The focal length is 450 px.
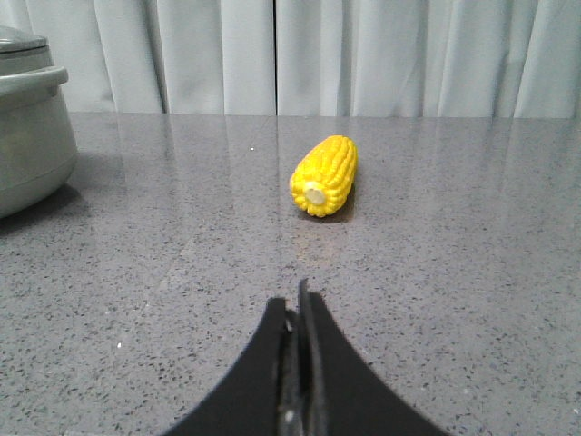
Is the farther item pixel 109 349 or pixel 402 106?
pixel 402 106

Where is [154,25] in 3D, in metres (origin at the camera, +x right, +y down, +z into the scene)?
(-0.217, -0.297, 0.738)

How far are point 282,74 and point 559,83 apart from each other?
0.43 m

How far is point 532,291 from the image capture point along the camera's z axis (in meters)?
0.29

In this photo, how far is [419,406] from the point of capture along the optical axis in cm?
20.6

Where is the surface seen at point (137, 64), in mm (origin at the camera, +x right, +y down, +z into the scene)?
(-250, -238, 751)

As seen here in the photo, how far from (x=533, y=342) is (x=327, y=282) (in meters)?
0.12

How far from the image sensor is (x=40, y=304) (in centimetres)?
28.2

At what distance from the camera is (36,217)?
39.8cm

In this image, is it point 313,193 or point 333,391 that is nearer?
point 333,391

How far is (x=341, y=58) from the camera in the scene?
28.34 inches

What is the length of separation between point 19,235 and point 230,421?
0.37m

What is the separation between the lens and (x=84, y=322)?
26.5 cm

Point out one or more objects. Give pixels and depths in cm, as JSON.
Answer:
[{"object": "corn", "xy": [325, 174], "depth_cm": 37.2}]

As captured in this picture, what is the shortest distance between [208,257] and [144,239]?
0.06 metres

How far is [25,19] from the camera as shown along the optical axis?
736 millimetres

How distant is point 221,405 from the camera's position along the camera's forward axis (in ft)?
0.23

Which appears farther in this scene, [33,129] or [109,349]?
[33,129]
